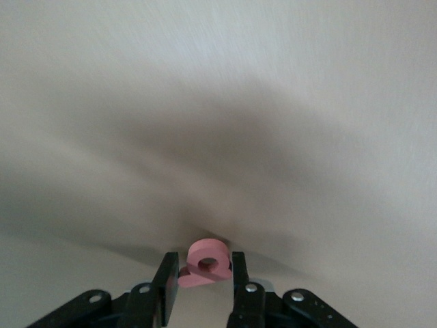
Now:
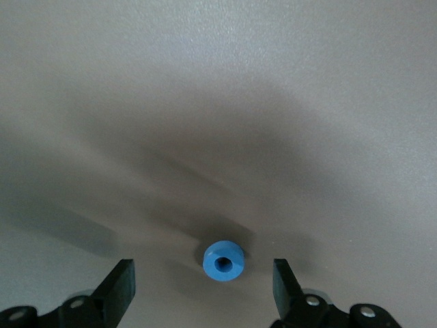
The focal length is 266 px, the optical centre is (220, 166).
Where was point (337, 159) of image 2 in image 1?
[408, 248]
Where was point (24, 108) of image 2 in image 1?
[140, 226]
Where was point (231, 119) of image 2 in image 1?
[317, 223]
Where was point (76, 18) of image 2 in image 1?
[188, 156]
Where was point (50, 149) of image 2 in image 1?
[159, 256]
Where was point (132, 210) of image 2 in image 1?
[227, 299]
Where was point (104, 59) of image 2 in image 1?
[211, 185]
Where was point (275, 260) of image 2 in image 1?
on the gripper
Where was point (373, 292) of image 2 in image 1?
out of view
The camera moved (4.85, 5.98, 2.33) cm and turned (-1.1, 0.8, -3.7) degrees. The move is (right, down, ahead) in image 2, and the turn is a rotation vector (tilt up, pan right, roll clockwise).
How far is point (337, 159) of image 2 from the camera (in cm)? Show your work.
In image 1: (408, 248)
Lens distortion: small
Corrected for the turn = (408, 248) rotated by (1.1, -0.8, 3.7) degrees = (396, 253)
Shift in y = 253 - 159 = 94 px
Pixels from centre = 253 - 166 = 87 px
Depth = (focal length * move down - pixels from centre * move ahead) / shift = (266 * 5.98 - 87 * 2.33) / 94 = (1590.68 - 202.71) / 94 = 1387.97 / 94 = 14.8 cm
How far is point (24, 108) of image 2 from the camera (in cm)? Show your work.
In image 1: (140, 226)
Lens distortion: small
Corrected for the turn = (140, 226) rotated by (1.1, -0.8, 3.7) degrees = (133, 216)
Shift in x = 133 - 24 = 109 px
Pixels from centre = 133 - 220 = -87 px
Depth = (focal length * move right - pixels from centre * move ahead) / shift = (266 * 4.85 - (-87) * 2.33) / 109 = (1290.1 - (-202.71)) / 109 = 1492.81 / 109 = 13.7 cm
